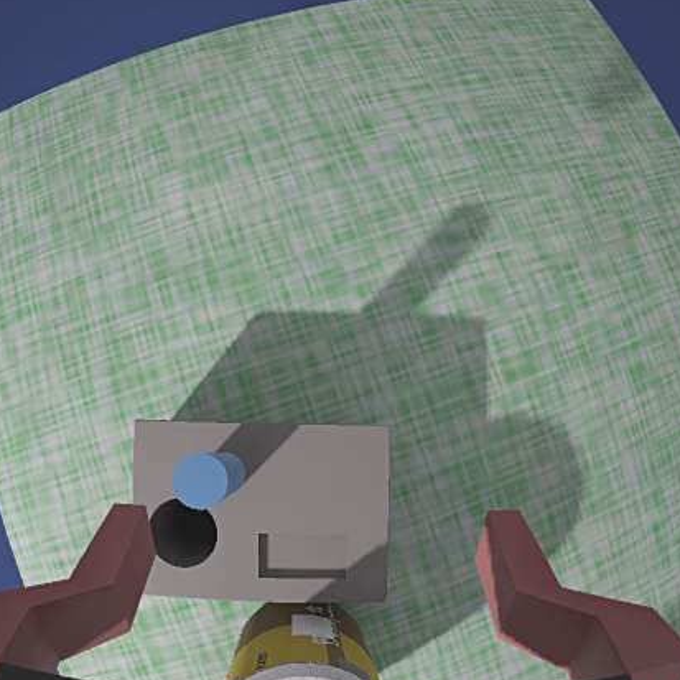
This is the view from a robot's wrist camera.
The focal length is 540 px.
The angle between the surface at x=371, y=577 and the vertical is 90 degrees.
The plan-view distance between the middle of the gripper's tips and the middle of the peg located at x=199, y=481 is 3.7cm.
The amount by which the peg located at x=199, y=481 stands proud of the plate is 6.2cm.
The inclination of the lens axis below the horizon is 77 degrees.
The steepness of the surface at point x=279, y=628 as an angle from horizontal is 90 degrees.
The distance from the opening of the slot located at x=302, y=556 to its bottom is 0.4cm.
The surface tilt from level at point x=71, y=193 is 0 degrees.
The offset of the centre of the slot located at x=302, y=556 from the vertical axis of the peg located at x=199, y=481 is 5.2cm.
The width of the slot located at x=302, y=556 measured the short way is 2.1cm.
